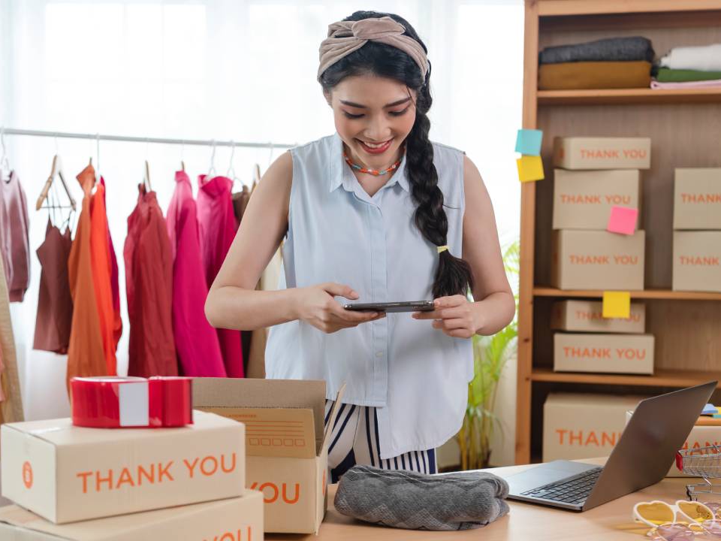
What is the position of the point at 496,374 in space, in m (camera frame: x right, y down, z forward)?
(0.61, 0.47, 3.74)

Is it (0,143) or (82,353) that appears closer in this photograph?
(82,353)

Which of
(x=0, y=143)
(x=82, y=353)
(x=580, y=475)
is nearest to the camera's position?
(x=580, y=475)

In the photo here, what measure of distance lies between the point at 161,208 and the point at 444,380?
2077 mm

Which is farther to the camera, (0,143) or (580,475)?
(0,143)

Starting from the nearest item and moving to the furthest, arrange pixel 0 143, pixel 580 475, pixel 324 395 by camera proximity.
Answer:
1. pixel 324 395
2. pixel 580 475
3. pixel 0 143

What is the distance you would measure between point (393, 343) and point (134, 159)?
2.23m

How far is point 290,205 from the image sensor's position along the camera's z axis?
67.9 inches

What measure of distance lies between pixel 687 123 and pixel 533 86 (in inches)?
26.8

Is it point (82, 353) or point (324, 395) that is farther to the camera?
point (82, 353)

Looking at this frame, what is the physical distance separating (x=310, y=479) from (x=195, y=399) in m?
0.21

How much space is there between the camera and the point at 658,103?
11.0ft

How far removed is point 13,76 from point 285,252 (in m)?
2.29

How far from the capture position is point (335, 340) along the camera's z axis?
169cm

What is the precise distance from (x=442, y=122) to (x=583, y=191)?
0.82 m

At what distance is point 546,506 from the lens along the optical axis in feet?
4.63

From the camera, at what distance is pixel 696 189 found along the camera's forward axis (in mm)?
3105

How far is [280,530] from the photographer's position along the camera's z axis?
1213 millimetres

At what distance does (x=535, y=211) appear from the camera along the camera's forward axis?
3.38 m

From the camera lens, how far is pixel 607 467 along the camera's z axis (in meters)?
1.39

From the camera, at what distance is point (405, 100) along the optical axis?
157cm

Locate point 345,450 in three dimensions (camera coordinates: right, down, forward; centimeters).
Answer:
(-3, 35, 162)

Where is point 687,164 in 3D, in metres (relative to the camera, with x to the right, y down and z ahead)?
(1.32, -0.43, 3.37)
